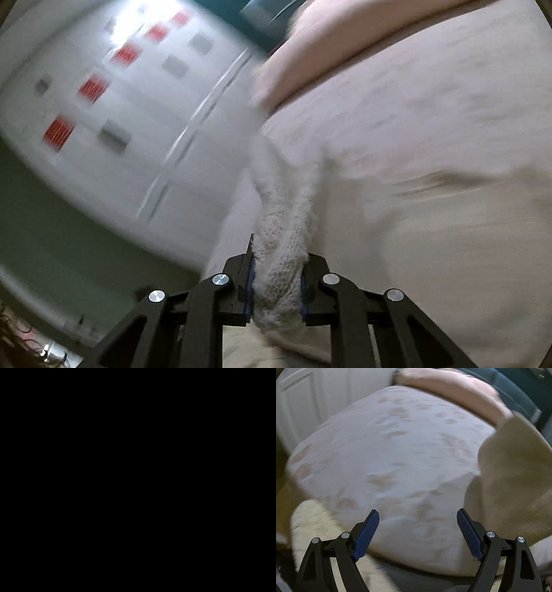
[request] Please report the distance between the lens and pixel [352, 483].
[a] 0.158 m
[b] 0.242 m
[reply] [b] 0.242 m
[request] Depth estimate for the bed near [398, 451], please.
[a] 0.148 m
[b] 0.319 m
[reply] [b] 0.319 m
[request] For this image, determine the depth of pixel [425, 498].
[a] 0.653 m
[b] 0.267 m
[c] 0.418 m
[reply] [b] 0.267 m
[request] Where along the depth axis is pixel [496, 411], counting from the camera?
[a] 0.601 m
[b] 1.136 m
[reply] [a] 0.601 m
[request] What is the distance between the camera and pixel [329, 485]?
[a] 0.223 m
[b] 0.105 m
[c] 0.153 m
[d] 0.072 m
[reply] [a] 0.223 m
